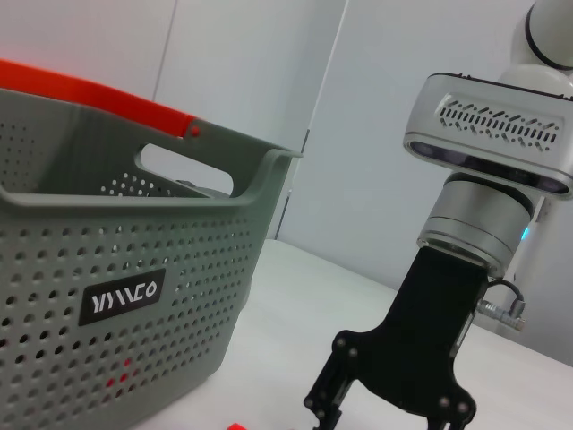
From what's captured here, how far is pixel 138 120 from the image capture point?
51.8 cm

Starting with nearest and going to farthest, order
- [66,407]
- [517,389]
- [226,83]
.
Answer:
[66,407] → [517,389] → [226,83]

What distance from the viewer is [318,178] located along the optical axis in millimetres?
966

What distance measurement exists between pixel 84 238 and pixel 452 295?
0.21 metres

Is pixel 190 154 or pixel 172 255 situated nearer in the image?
pixel 172 255

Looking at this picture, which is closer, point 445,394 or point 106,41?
point 445,394

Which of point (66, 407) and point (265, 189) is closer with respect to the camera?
point (66, 407)

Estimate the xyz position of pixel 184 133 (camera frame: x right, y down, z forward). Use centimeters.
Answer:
(-8.8, -7.9, 50.2)

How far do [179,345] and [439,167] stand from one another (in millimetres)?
638

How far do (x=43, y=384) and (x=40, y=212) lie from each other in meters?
0.09

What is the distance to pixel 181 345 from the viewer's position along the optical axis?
363mm

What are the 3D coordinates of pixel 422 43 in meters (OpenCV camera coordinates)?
(0.227, -0.284, 0.888)

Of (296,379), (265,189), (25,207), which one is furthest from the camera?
(296,379)

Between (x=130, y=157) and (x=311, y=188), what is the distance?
1.611 ft

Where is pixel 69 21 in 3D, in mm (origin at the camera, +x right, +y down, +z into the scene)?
(-195, -181, 507)

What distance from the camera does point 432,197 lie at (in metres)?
0.89

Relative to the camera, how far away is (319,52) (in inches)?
36.14

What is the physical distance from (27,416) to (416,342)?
0.21 m

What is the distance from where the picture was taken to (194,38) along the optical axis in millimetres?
655

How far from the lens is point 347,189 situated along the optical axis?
3.103 ft

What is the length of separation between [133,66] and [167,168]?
19.7cm

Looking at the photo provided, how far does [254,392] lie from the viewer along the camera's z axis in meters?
0.45

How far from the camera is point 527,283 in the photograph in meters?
0.85
